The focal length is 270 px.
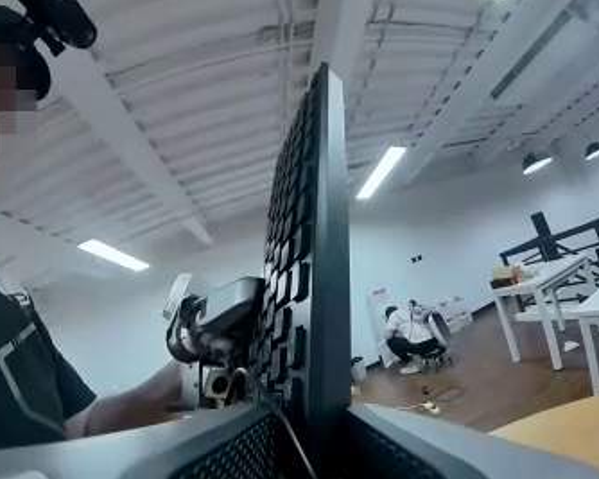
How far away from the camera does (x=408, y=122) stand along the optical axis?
135.48 inches

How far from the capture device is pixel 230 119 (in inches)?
95.93

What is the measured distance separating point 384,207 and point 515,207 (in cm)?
293.6

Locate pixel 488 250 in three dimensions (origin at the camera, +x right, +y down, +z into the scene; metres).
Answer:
(3.551, 0.129, 4.449)

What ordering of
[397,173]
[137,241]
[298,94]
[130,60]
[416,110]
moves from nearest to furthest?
1. [130,60]
2. [298,94]
3. [416,110]
4. [137,241]
5. [397,173]

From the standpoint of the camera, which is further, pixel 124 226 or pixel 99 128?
pixel 124 226

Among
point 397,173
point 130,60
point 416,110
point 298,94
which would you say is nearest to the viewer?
point 130,60

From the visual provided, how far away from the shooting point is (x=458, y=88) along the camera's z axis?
282.0 cm

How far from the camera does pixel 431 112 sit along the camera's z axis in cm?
330.3

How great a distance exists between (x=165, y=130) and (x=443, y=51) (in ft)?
9.04

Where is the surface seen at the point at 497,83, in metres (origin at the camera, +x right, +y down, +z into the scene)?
(2.071, -1.732, 2.326)

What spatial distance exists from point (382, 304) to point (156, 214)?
350.4cm

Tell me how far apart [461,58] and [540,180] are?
14.780 ft

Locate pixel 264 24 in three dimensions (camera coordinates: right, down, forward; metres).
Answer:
(-0.251, -1.497, 1.650)

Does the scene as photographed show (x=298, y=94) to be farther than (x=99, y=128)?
Yes

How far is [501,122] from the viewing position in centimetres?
393.4

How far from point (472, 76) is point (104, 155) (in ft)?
12.68

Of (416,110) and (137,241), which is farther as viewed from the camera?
(137,241)

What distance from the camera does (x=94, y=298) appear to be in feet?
12.32

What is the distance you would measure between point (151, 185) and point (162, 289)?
2133 mm

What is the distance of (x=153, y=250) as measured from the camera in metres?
4.14

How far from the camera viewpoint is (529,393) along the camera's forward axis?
4.699 feet

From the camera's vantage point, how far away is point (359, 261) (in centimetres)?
441.0
